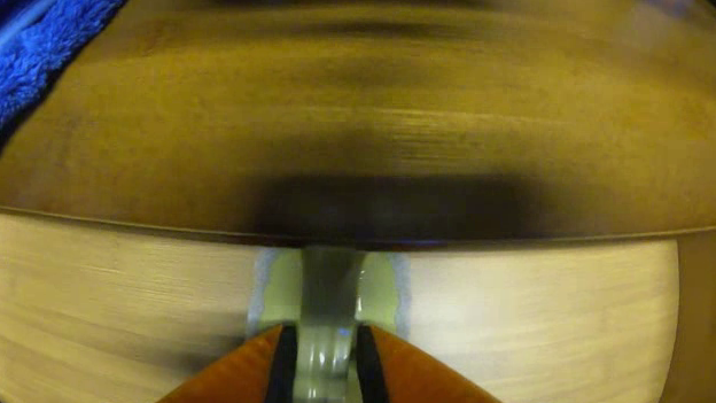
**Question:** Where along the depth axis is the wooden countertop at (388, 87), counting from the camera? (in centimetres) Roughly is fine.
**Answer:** 8 cm

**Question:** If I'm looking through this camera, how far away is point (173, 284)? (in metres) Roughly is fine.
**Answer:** 0.08 m

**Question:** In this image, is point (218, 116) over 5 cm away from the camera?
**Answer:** Yep

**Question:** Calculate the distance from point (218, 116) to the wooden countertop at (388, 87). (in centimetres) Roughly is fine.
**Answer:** 4 cm

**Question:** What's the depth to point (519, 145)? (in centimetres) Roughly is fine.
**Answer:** 8 cm

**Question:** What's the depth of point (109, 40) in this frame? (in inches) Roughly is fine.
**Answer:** 3 in

